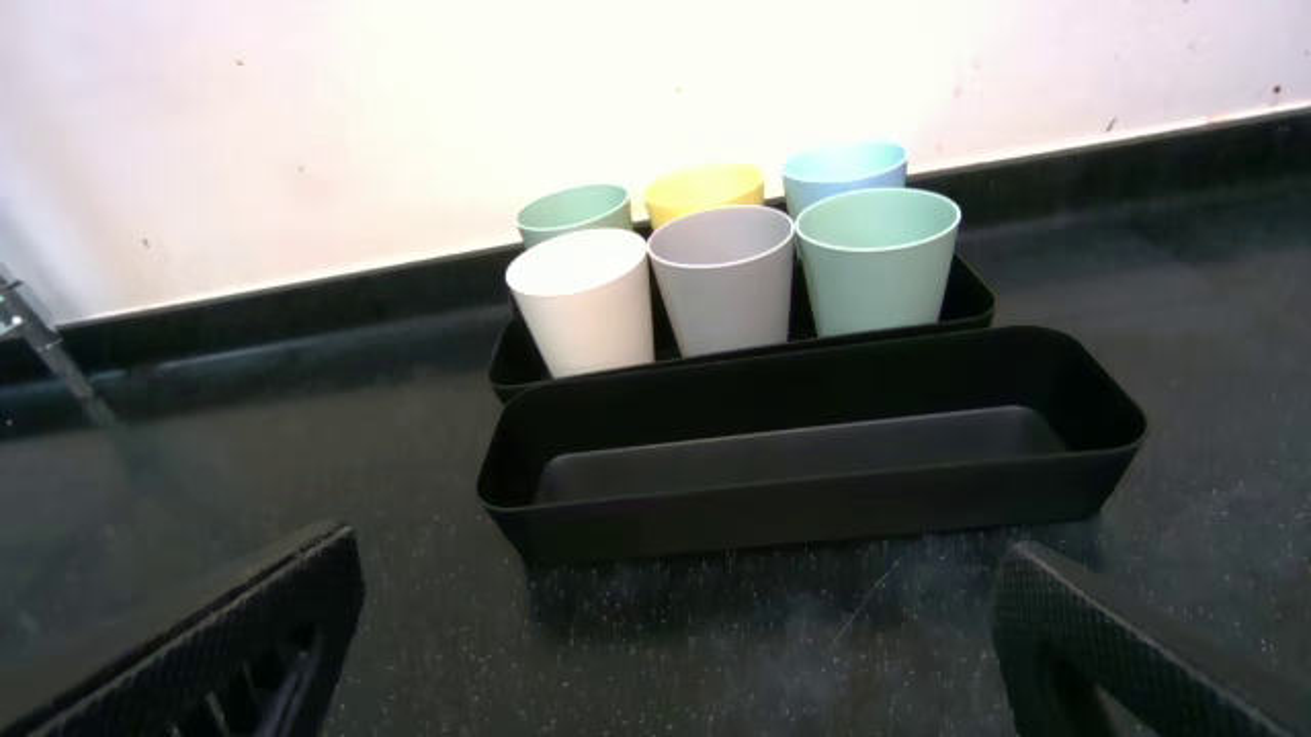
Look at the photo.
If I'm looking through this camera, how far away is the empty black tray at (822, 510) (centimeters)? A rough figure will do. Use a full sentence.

From where the picture was taken, the empty black tray at (822, 510) is about 26 centimeters away.

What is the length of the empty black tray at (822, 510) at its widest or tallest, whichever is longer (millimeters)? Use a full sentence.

Tip to tip, the empty black tray at (822, 510) measures about 265 millimeters.

